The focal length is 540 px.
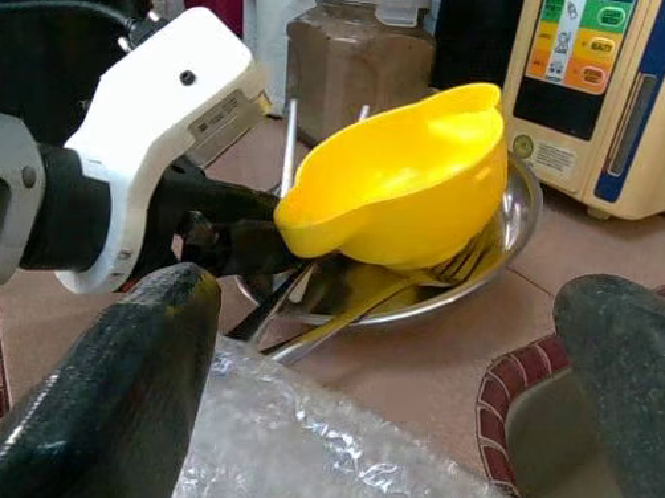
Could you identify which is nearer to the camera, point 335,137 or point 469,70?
point 335,137

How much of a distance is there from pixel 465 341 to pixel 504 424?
4.6cm

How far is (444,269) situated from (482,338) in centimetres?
4.3

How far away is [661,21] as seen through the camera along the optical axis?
1.070ft

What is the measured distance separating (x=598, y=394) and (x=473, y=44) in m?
0.418

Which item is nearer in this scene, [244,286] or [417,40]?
[244,286]

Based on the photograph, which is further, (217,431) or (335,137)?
(335,137)

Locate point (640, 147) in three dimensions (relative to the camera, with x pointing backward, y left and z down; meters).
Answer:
(-0.352, -0.205, -0.068)

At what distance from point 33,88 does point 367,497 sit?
349mm

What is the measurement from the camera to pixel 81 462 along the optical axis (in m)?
0.055

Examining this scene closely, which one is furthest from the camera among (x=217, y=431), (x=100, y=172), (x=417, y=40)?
(x=417, y=40)

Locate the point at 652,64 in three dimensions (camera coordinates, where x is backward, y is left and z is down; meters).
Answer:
(-0.335, -0.202, -0.117)

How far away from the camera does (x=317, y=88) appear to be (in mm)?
464

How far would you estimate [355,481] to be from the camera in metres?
0.149

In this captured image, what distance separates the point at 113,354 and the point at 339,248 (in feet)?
0.602

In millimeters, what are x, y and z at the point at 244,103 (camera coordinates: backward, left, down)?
(-193, 31, -52)

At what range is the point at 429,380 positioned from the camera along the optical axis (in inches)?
9.32

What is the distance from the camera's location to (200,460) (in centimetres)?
15.8

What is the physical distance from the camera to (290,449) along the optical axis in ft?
0.522

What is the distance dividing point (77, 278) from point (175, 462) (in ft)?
0.490

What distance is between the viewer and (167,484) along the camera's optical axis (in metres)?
0.075

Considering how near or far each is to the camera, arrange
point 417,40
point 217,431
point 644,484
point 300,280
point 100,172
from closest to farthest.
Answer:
point 644,484 < point 217,431 < point 100,172 < point 300,280 < point 417,40

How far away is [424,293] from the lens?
24.8 centimetres
